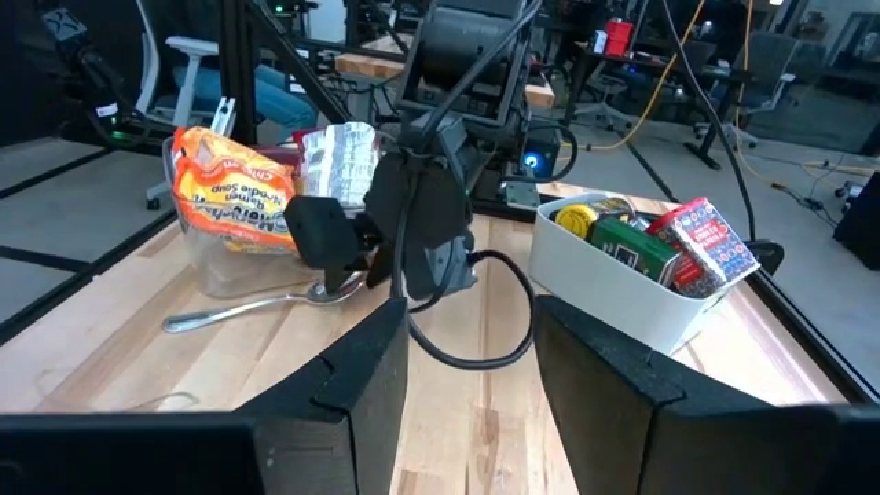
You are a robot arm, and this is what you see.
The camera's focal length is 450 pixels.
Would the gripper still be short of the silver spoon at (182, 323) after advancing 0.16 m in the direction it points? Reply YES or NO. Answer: YES
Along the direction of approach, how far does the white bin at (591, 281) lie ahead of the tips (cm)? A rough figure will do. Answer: 32 cm
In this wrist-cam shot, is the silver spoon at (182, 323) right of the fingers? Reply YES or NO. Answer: NO
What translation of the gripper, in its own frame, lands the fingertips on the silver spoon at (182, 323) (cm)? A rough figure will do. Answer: left by 24 cm, down by 14 cm and forward by 24 cm
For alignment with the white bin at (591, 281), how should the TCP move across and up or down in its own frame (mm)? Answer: right by 144 mm and down by 138 mm
